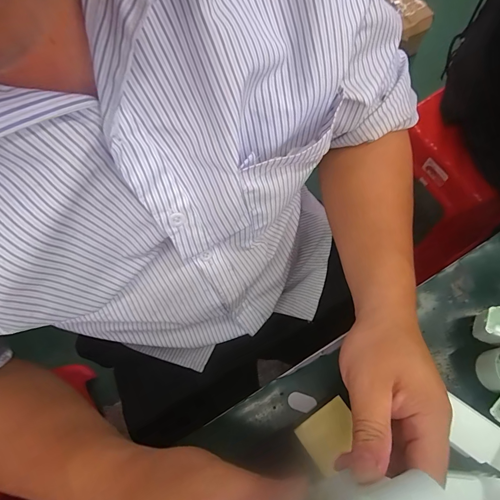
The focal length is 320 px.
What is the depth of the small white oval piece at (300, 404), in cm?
28.7
